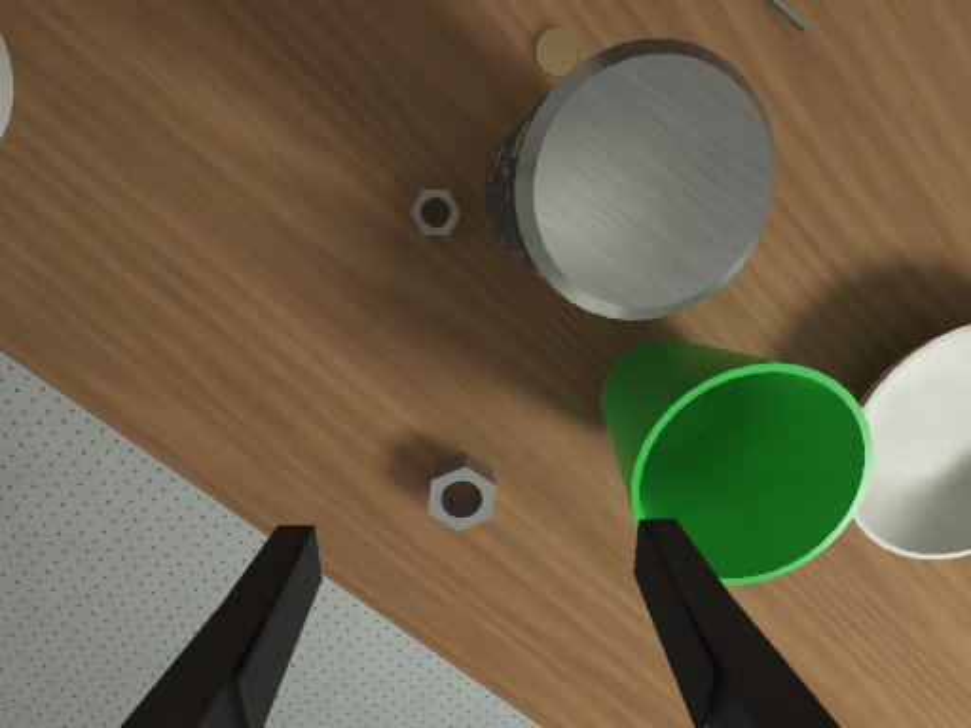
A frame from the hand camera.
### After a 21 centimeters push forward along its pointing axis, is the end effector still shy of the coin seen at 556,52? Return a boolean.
false

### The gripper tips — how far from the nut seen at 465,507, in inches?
6.2 inches

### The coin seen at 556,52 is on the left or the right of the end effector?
right

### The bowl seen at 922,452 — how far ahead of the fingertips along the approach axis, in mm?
155 millimeters

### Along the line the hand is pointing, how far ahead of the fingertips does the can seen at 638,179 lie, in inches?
1.1 inches

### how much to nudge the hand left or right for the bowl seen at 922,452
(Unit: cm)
right by 24.3 centimeters

